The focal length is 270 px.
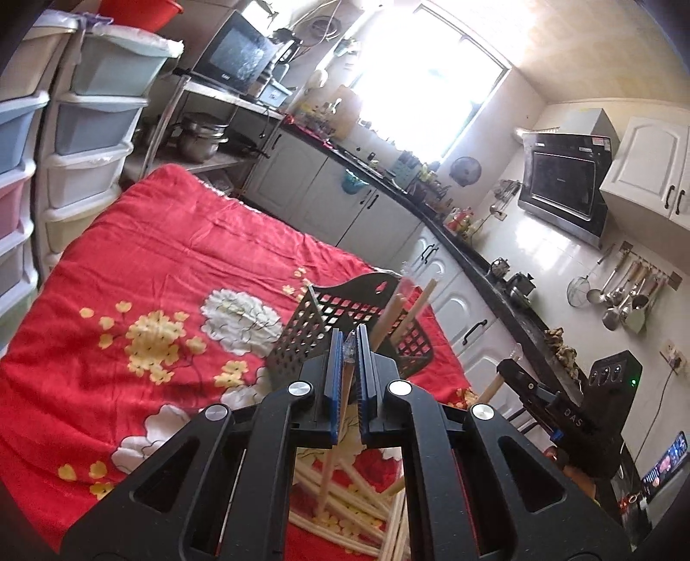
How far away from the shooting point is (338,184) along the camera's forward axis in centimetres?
181.8

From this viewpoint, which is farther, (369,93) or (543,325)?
(369,93)

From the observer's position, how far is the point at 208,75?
2.051 feet

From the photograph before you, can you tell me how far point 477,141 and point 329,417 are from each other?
2741 millimetres

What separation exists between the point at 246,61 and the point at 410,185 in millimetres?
1827

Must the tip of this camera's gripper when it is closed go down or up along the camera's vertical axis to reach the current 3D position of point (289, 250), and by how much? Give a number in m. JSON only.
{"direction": "up", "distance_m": 0.086}

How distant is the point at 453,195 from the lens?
90.37 inches

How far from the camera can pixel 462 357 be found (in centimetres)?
87.8

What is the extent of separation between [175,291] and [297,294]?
210mm

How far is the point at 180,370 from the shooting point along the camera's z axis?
0.223 metres

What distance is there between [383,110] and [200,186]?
2.193 meters

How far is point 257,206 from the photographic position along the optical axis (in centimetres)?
191.9

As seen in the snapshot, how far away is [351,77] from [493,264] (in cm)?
195.4

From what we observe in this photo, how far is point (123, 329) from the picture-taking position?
0.199 metres

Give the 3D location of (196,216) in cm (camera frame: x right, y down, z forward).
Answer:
(-27.6, -11.0, 43.6)

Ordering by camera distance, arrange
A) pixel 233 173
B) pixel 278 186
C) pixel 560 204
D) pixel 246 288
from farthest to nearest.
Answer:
1. pixel 278 186
2. pixel 233 173
3. pixel 560 204
4. pixel 246 288

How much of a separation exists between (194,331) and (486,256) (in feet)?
6.822

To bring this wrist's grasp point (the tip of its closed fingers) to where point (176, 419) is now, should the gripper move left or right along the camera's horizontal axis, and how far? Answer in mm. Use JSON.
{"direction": "left", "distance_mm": 148}

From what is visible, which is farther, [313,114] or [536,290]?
[313,114]

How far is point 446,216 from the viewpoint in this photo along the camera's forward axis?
2.271 metres

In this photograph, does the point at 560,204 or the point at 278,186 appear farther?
the point at 278,186

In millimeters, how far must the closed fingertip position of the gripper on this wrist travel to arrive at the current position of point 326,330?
102

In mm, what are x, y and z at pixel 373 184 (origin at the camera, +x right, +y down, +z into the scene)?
(208, -644, 1806)

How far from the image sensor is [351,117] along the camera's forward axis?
2.046 m

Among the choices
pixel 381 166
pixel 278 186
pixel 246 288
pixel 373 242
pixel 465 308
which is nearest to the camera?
pixel 246 288

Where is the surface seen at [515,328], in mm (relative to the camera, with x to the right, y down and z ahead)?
(542, 168, 705)

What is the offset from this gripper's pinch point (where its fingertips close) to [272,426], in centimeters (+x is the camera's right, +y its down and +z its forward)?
(-1.9, 0.6, -6.9)
